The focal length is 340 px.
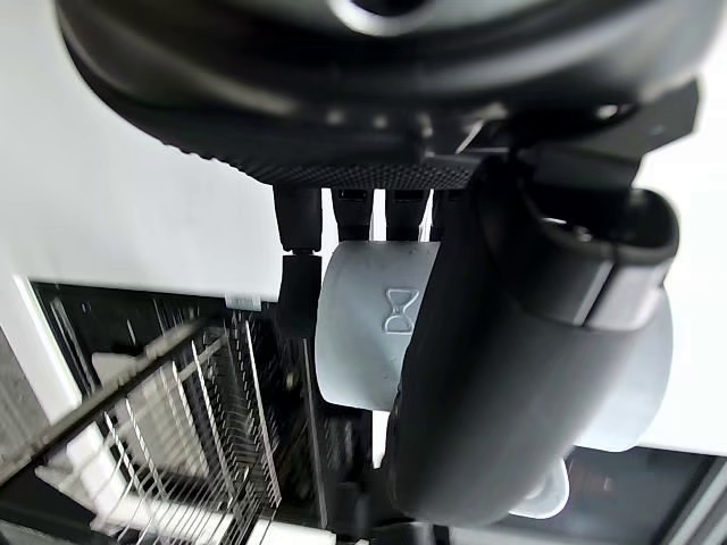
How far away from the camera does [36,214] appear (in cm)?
48.1

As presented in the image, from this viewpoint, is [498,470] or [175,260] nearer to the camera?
[498,470]

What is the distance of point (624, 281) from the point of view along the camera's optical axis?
1.71 inches

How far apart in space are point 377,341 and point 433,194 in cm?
5.5

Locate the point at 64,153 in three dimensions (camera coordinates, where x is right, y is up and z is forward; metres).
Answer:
(-0.407, 0.172, 0.433)

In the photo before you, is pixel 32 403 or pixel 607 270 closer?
pixel 607 270

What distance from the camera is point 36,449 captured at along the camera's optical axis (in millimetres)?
286

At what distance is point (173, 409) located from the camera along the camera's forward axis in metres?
0.609

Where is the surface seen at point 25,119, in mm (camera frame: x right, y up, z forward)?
(-452, 214, 421)

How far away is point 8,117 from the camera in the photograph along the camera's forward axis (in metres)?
0.423

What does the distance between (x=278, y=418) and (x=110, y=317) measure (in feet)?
1.045

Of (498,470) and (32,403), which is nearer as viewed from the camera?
(498,470)

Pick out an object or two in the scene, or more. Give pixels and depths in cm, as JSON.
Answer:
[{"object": "cup", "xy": [374, 340], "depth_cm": 11.2}]

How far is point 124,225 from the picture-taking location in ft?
1.522

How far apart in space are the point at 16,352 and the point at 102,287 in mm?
309

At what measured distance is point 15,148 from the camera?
441mm

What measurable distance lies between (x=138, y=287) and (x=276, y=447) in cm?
36.8

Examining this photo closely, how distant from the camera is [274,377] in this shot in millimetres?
559
